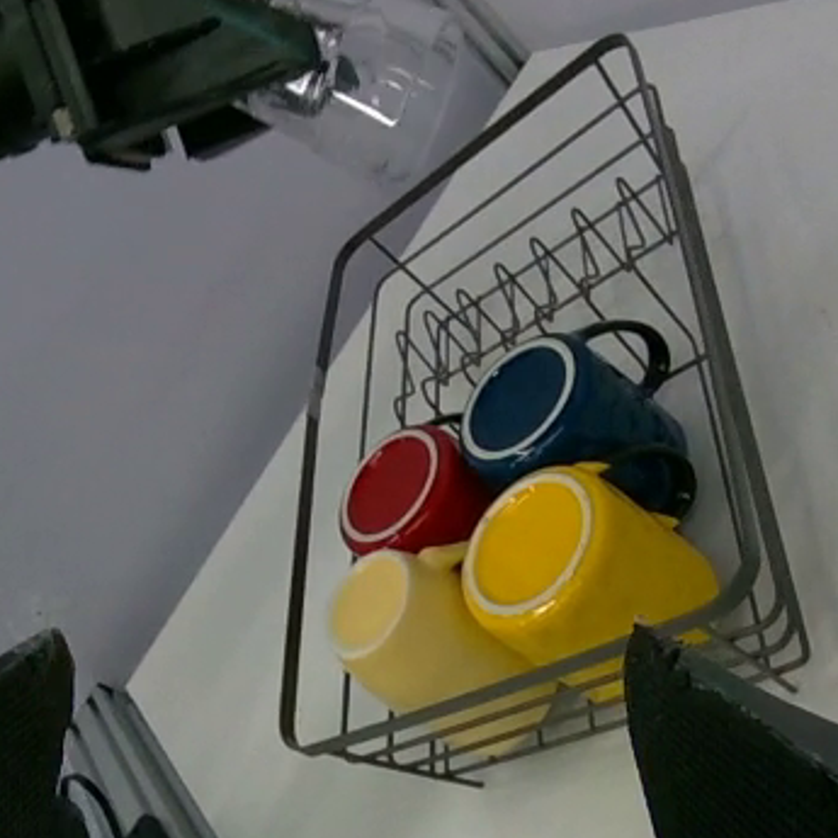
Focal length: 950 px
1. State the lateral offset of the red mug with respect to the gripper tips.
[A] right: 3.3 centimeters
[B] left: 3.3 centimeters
A
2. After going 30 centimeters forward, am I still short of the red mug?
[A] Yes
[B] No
B
